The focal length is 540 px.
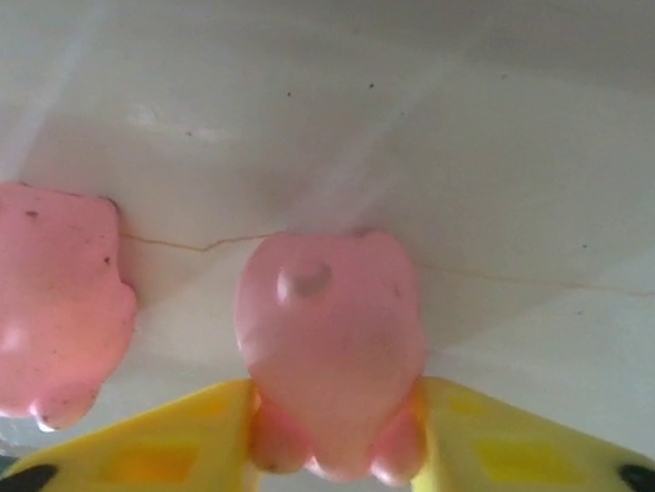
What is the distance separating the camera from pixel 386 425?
0.084 meters

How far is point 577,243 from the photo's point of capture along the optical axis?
89 millimetres

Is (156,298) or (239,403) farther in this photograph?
(156,298)

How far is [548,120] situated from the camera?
79 millimetres

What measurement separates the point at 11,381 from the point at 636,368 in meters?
0.109

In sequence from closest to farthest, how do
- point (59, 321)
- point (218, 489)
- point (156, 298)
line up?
point (218, 489) < point (59, 321) < point (156, 298)

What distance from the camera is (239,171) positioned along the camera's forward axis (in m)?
0.090

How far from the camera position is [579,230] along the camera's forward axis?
0.287 feet

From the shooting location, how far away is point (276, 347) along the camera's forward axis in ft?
0.262

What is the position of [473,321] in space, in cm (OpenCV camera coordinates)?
(2.7, 1.4, 10.0)

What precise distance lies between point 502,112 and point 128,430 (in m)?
0.069

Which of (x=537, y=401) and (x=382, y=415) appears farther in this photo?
(x=537, y=401)

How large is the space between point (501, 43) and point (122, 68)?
0.057 m

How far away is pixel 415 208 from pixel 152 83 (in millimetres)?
47

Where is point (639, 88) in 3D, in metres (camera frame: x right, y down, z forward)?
(0.044, -0.022, 0.075)

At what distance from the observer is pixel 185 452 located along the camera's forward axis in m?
0.073

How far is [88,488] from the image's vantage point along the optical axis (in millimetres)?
62

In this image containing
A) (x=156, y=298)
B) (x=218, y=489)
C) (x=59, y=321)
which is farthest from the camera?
(x=156, y=298)

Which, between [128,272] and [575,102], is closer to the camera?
[575,102]

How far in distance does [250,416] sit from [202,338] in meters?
0.031

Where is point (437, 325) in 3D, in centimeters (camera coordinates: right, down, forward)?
(2.1, 1.5, 10.2)

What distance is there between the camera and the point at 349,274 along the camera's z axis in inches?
3.14
